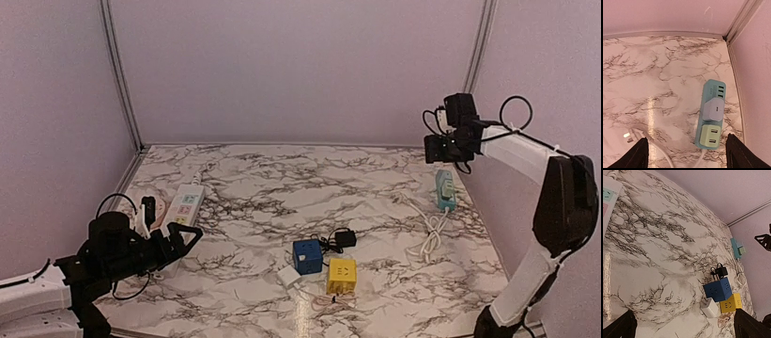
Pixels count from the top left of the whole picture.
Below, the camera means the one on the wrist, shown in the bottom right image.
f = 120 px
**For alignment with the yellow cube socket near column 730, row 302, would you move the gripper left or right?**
right

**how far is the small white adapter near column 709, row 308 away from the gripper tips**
approx. 8.2 in

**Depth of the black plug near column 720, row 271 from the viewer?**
approx. 16.4 in

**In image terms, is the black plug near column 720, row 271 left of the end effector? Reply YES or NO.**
NO

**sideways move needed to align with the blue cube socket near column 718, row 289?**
right 3.7 in

